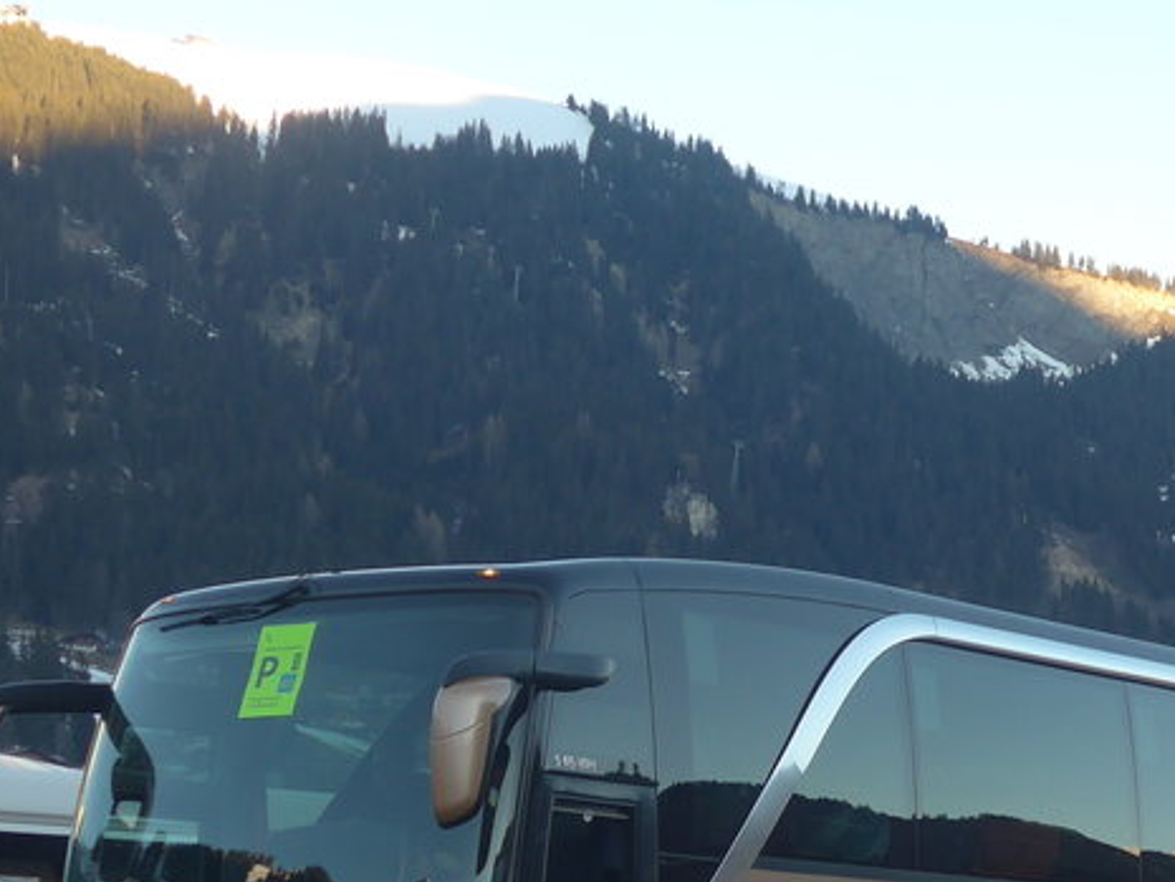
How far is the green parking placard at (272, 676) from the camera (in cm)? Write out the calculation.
Edge pixels: (290, 622), (264, 719)
True size ≈ 40.1 cm
Size in pixels = √((290 − 264)² + (719 − 622)²) = 100 px
Focal length ≈ 3180 px
Distance = focal length × true size ÷ size in pixels = 3180 × 40.1 ÷ 100 = 1275.2 cm
